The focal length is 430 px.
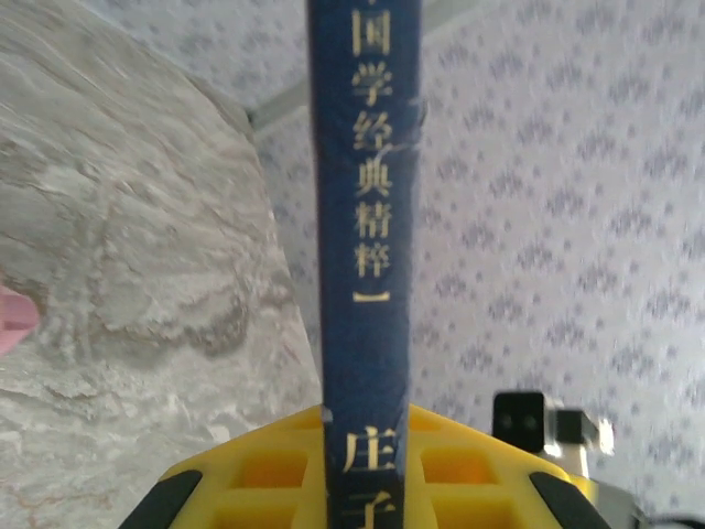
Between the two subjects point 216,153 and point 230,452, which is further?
point 216,153

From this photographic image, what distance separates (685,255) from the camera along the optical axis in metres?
0.558

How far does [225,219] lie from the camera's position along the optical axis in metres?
0.623

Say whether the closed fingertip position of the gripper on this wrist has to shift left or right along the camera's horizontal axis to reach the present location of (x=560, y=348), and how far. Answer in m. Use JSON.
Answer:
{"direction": "right", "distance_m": 0.297}

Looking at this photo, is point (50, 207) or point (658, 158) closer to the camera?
point (50, 207)

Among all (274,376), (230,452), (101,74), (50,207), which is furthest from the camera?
(274,376)

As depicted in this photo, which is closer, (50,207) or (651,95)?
(50,207)

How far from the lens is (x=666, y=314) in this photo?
56.4 centimetres

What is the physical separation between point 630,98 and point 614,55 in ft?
0.222

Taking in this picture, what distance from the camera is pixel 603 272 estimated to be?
1.952 feet

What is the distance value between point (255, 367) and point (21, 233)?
0.992 ft

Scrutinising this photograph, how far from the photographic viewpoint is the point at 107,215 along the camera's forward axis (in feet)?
1.444

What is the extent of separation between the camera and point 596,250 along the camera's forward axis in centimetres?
59.9

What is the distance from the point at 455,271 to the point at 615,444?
0.318m

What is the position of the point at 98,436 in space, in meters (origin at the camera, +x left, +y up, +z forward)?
(0.208, -0.142, 0.354)

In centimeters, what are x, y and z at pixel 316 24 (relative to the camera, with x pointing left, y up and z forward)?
(0.3, 2.4, 4.2)

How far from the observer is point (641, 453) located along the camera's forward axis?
22.43 inches

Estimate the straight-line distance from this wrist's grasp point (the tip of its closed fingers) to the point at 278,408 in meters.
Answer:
0.518

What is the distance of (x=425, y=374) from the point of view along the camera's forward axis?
0.680 metres

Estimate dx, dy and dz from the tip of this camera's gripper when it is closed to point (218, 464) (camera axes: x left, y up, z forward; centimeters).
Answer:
(2.2, 0.4, -2.8)

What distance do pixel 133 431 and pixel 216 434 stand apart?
102 mm

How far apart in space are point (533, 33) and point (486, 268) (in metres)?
0.362

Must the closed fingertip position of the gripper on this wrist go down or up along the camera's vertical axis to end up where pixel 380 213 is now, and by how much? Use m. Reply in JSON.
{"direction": "up", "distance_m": 0.040}

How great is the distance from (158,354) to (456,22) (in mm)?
660

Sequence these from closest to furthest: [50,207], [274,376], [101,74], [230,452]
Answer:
[230,452]
[50,207]
[101,74]
[274,376]

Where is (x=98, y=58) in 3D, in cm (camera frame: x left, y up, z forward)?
(29.7, 24.3, 50.5)

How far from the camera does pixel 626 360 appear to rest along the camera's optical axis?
0.581 meters
